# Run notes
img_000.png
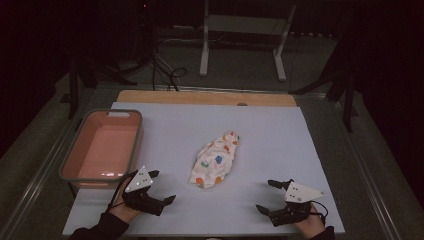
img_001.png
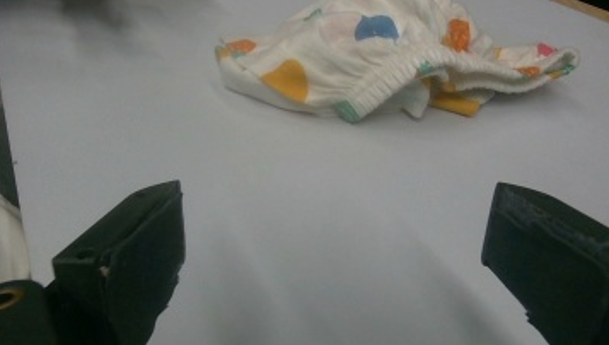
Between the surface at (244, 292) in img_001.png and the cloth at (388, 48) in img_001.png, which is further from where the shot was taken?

The cloth at (388, 48) in img_001.png

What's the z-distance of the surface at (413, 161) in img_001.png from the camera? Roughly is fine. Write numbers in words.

Twenty-one centimetres

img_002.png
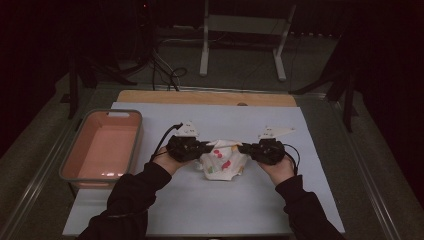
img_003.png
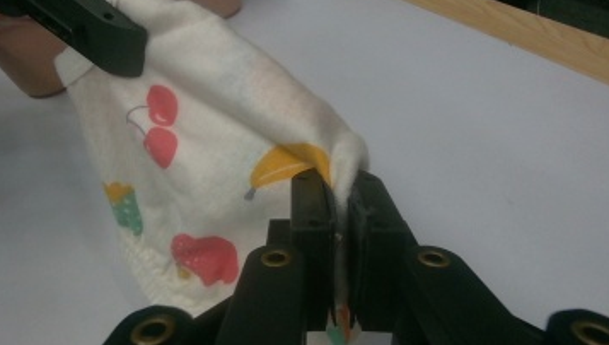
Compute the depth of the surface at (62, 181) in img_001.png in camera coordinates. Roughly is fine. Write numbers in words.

Nineteen centimetres

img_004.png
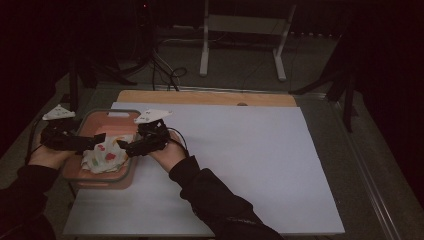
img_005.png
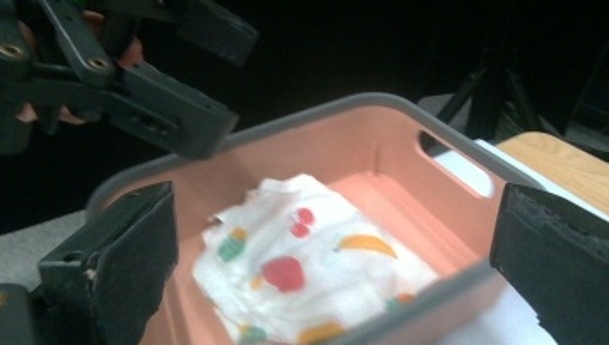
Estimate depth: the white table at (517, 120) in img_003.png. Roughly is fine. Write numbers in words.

Twenty-eight centimetres

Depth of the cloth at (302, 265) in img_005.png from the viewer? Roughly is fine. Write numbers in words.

Twenty-eight centimetres

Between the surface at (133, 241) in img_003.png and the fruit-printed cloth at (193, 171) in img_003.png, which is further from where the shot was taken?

The surface at (133, 241) in img_003.png

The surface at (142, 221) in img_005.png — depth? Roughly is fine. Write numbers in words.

Seven centimetres

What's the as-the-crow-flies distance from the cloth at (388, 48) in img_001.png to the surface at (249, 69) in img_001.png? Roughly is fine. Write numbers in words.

Eight centimetres

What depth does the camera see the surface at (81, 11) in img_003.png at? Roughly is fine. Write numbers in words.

Eleven centimetres

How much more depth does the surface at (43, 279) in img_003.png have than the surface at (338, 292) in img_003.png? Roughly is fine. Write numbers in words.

Fourteen centimetres

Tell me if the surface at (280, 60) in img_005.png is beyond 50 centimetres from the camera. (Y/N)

Y

